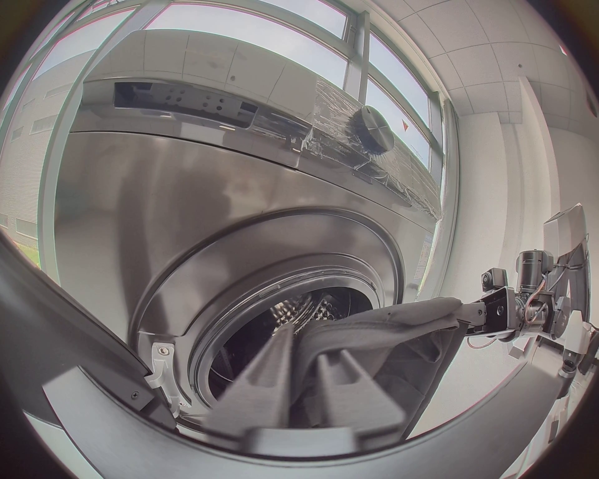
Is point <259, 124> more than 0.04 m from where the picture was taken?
yes

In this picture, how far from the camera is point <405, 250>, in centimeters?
25 cm

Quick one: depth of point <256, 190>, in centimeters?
12 cm

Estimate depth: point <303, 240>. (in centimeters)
16 cm

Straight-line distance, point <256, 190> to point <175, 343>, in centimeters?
17 cm

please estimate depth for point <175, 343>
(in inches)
5 in

